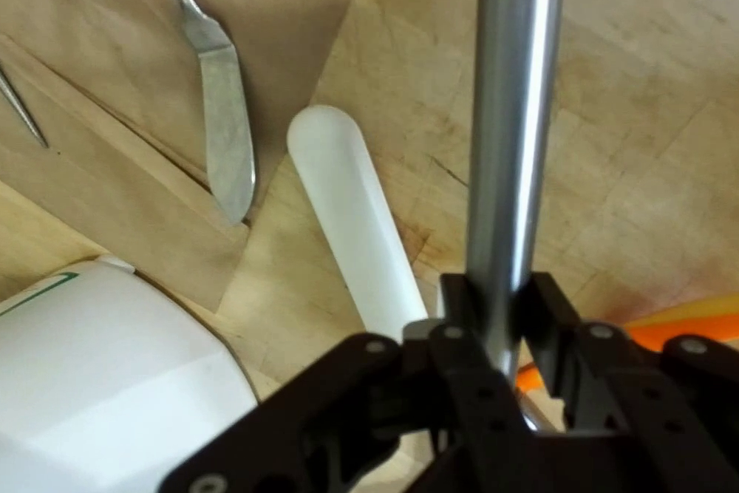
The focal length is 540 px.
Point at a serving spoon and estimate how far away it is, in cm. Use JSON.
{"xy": [509, 162], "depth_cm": 13.8}
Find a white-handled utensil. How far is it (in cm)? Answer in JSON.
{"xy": [359, 221], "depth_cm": 21.1}
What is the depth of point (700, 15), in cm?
15.1
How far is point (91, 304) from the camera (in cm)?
25.6
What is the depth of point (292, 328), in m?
0.276
